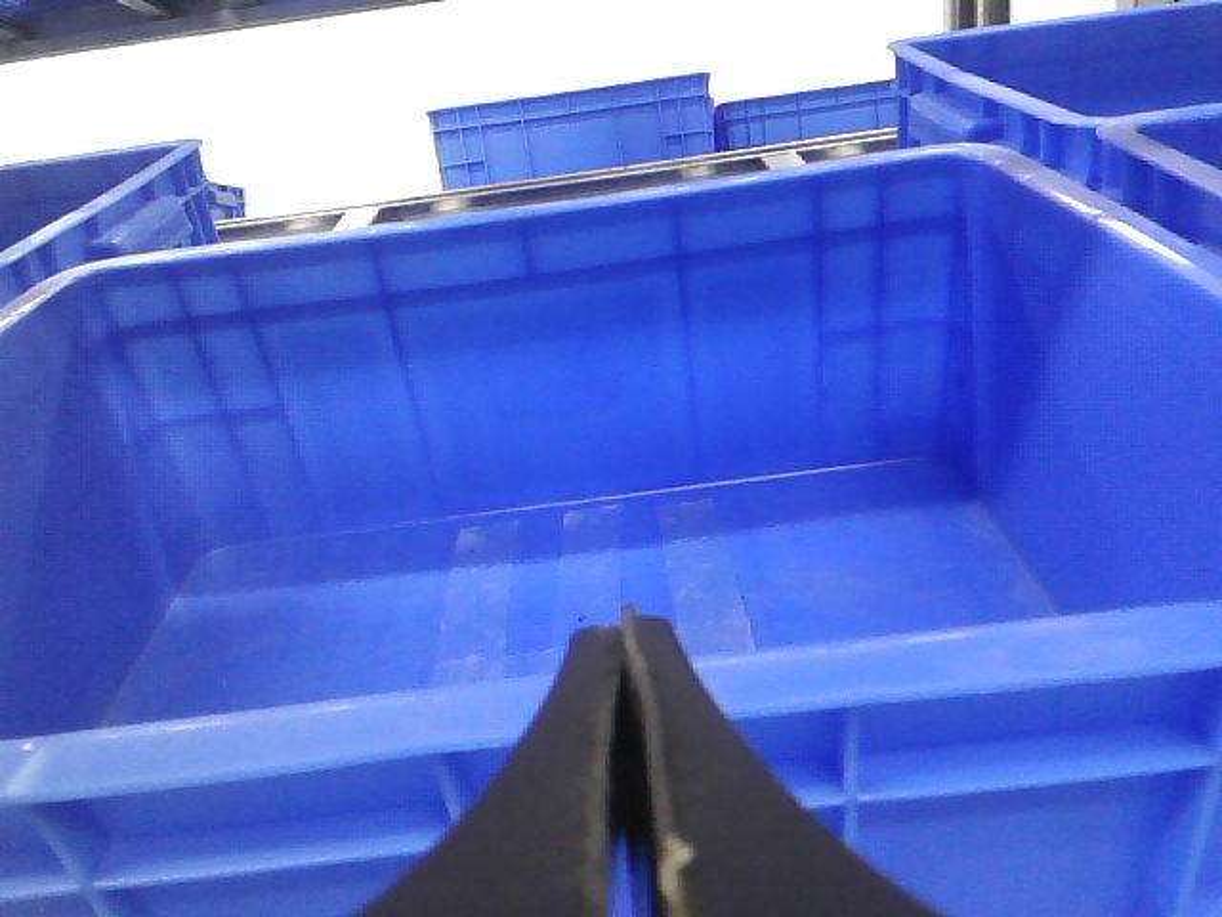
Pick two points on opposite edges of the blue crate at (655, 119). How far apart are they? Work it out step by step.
Actual span ≈ 39.0 cm
Edge pixels: (438, 151), (711, 112)
Span in the image = √((711 − 438)² + (151 − 112)²) = 276 px
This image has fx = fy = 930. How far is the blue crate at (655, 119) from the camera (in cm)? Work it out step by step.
Depth = focal length × actual span / span in the image = 930 × 39.0 / 276 = 131.4 cm
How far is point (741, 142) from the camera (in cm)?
158.2
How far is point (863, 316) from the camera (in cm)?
44.7
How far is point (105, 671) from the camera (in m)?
0.398
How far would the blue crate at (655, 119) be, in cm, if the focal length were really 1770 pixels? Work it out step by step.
Depth = focal length × actual span / span in the image = 1770 × 39.0 / 276 = 250.1 cm
